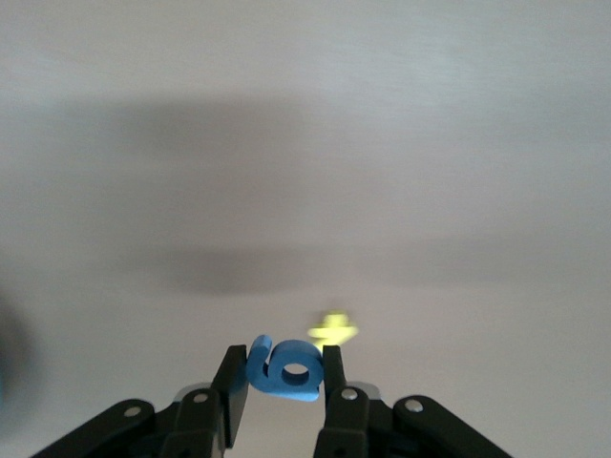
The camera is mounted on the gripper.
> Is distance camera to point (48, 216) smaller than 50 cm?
Yes.
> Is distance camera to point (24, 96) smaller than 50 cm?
Yes.
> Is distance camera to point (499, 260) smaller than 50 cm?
Yes.
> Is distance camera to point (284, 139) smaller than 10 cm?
No.
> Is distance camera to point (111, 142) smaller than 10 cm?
No.
